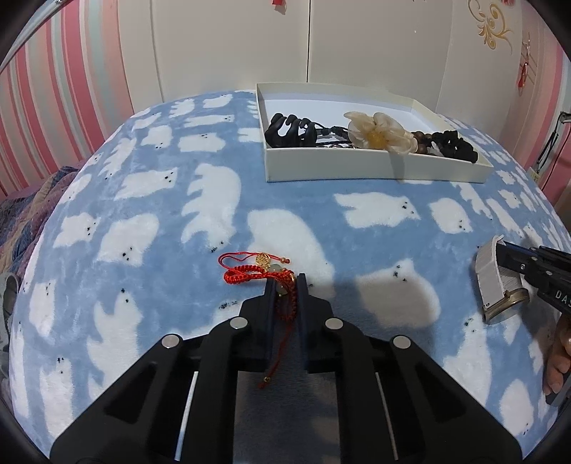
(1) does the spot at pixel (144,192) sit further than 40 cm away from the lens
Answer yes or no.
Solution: no
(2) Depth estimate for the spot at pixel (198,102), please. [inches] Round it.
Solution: 13 in
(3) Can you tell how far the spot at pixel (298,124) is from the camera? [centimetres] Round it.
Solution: 18 cm
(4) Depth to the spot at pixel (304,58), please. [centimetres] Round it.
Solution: 35 cm
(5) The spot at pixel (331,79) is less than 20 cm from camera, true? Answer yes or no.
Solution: no
